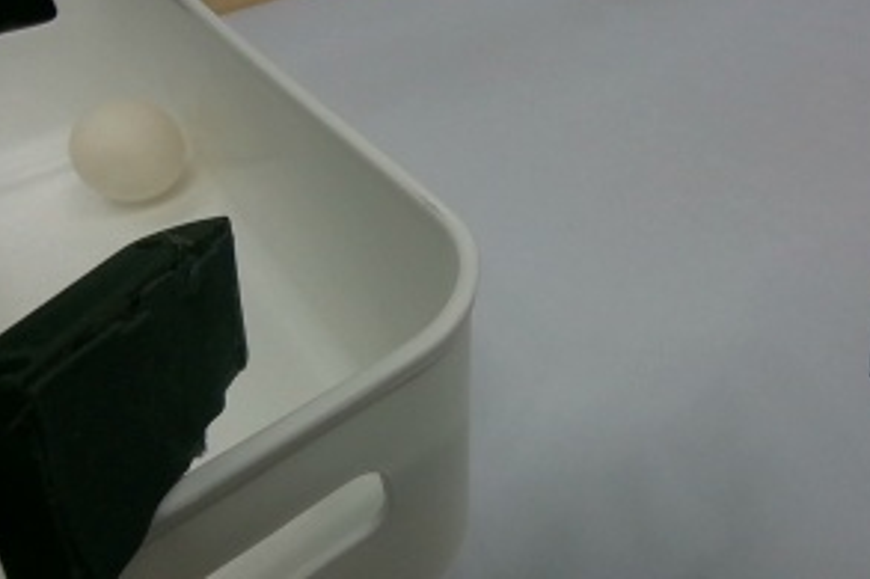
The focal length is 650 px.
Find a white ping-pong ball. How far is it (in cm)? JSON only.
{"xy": [129, 149], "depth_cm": 25.2}
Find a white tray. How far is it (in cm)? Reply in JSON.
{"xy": [342, 423], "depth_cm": 8.3}
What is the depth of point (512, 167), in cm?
27.8
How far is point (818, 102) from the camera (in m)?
0.32
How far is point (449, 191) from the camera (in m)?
0.27
